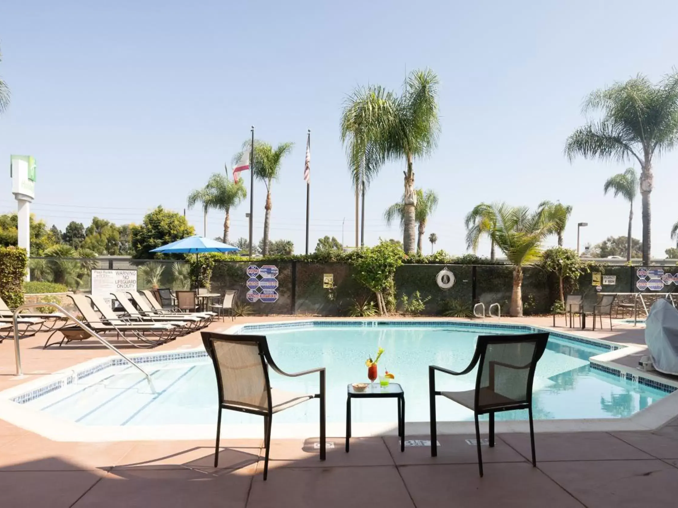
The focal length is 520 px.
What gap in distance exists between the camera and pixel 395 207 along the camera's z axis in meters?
42.6

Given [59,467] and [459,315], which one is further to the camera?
[459,315]

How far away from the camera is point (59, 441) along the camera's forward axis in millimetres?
3856

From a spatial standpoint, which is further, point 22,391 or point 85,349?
point 85,349

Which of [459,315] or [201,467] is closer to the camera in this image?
[201,467]

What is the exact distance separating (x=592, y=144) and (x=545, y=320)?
767 cm

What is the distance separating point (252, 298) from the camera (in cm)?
1627

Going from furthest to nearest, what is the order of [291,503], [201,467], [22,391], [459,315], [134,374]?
[459,315] → [134,374] → [22,391] → [201,467] → [291,503]

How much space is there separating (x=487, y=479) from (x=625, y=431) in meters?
1.69

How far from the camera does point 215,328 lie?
1220 centimetres

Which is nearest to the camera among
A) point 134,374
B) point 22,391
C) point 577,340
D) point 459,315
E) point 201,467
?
point 201,467

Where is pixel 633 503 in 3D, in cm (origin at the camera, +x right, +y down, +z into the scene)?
(153, 129, 260)

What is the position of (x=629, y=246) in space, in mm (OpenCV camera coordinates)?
(20481, -529, 35417)

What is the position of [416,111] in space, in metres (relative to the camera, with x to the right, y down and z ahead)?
(2.50, -4.54, 16.55)

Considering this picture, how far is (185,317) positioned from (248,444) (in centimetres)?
763

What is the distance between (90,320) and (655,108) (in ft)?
60.3

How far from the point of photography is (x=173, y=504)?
2719 millimetres

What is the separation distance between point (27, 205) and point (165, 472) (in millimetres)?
16165

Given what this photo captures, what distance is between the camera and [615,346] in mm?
9378

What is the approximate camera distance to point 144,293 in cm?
1314

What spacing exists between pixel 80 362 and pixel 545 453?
629 cm

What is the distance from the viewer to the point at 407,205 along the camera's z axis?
56.1 ft

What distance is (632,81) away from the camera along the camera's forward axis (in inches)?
698
